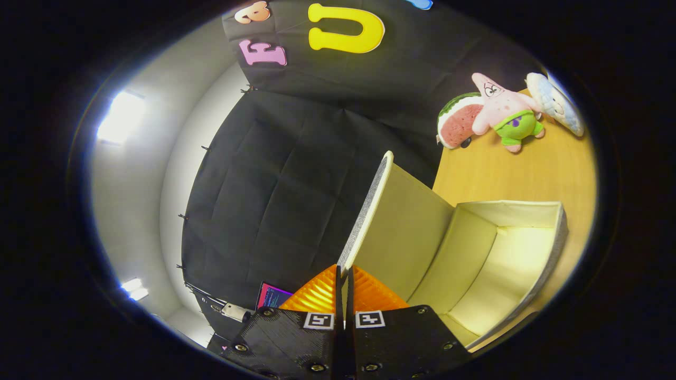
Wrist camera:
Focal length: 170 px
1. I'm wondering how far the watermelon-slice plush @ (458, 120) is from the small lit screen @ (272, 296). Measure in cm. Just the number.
124.8
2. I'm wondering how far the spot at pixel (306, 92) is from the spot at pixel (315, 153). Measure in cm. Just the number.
50.9
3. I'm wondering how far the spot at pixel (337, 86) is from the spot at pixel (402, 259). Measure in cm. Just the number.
97.8
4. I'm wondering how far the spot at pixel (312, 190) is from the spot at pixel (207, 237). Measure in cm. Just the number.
80.5
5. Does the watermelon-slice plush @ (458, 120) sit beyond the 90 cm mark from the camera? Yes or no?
No.
